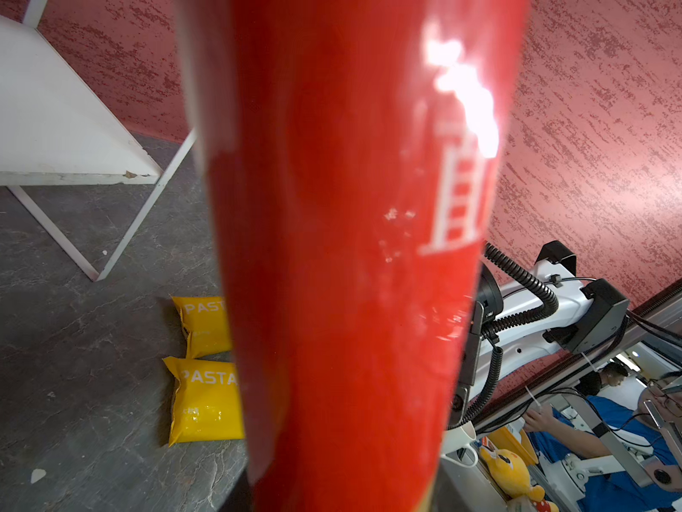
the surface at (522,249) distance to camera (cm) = 69
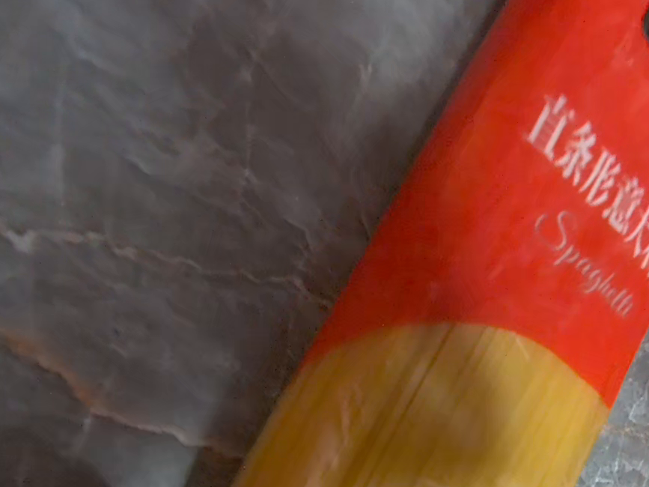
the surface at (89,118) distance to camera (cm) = 9
